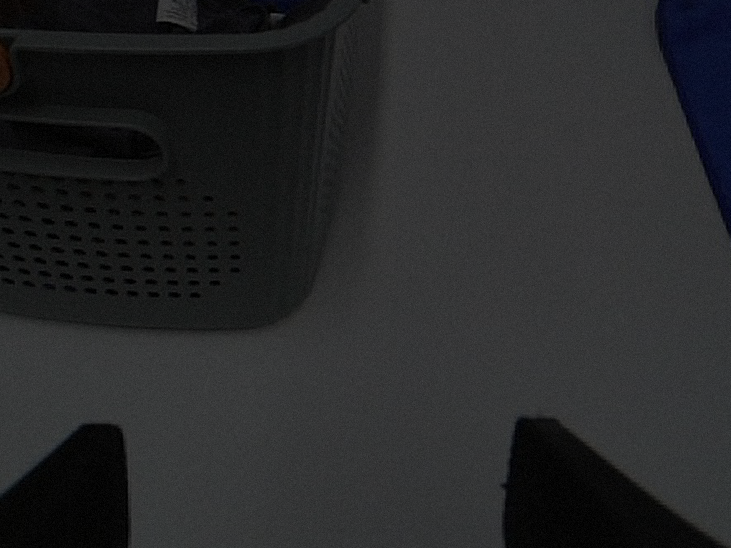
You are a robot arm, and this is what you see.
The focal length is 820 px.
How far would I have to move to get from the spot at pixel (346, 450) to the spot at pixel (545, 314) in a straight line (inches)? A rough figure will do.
6 in.
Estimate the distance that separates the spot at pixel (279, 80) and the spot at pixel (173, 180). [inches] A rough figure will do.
3 in.
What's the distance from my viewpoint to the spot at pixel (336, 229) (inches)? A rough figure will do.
19 in.
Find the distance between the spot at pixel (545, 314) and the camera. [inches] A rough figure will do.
18 in.
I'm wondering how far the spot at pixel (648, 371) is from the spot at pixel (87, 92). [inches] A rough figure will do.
12 in.
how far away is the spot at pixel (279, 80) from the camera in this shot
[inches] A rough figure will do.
12 in.
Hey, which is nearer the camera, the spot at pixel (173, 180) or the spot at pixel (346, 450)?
The spot at pixel (173, 180).
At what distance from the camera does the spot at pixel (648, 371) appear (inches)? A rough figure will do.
17 in.
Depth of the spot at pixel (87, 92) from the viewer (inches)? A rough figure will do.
12 in.
